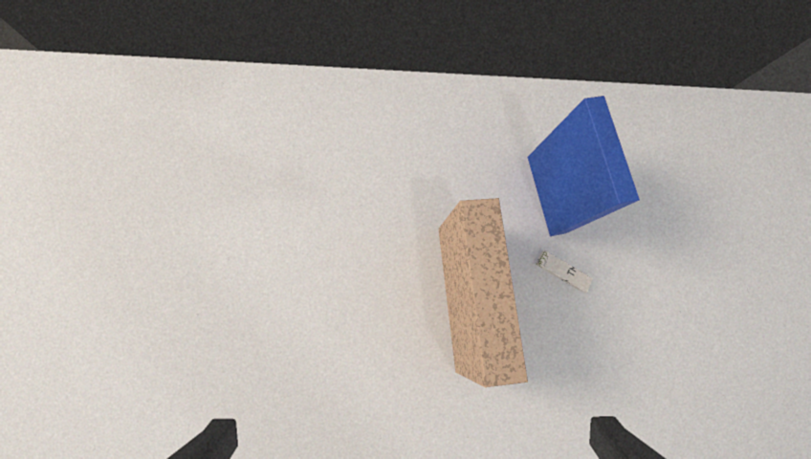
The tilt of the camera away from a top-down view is 15 degrees.
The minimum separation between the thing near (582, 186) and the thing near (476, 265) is 84 mm.
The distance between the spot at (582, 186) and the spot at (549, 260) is 92 mm.
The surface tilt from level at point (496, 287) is 0 degrees.
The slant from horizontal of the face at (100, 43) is 90 degrees.
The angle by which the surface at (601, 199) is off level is 90 degrees.
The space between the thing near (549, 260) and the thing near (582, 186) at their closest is 18 mm.
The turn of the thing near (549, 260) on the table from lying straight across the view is 30 degrees.
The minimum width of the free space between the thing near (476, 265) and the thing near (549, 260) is 65 mm.
